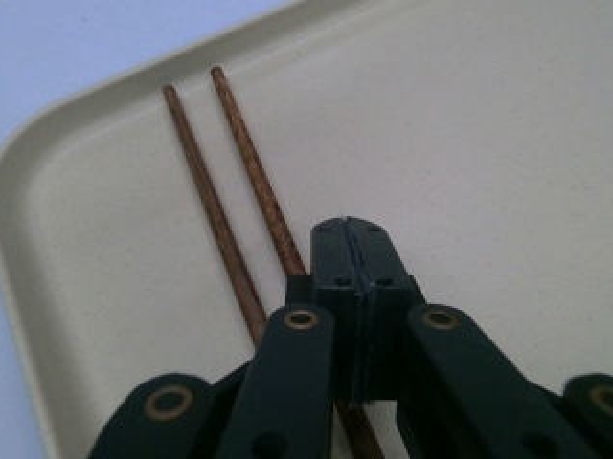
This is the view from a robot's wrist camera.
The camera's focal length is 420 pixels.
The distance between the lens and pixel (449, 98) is 15 centimetres.
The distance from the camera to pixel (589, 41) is 16 centimetres.
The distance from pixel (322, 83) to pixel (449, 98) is 5 centimetres.
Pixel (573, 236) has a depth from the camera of 12 centimetres.
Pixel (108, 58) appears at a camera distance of 17 centimetres.
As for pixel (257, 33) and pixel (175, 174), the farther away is pixel (257, 33).
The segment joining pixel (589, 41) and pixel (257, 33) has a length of 13 centimetres.
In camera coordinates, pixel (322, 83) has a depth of 15 centimetres.
